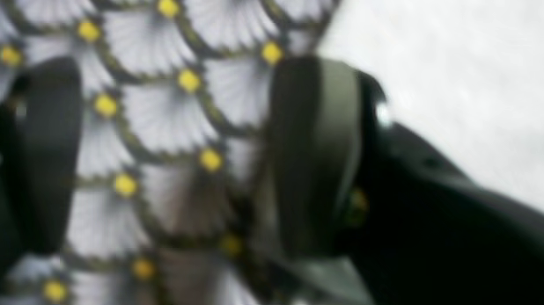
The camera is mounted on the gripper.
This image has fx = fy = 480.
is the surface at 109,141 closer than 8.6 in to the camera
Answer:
Yes.
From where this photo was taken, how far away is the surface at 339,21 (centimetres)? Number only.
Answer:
15.9
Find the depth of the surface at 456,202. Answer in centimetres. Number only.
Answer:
7.6
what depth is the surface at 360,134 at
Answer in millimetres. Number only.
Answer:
90
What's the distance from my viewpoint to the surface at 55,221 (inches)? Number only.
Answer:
3.7
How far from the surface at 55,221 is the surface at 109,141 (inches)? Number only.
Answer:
2.3
